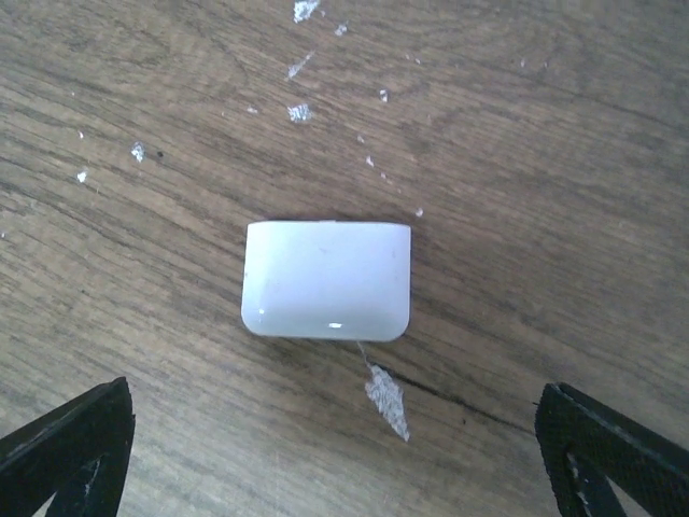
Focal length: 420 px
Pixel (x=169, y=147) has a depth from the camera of 157 mm.
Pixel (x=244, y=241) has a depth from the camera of 148 mm.
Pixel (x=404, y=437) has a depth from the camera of 131 mm.
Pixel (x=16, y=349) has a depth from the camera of 150 mm.
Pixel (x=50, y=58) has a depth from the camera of 170 mm.
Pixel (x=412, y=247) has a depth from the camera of 141 mm.
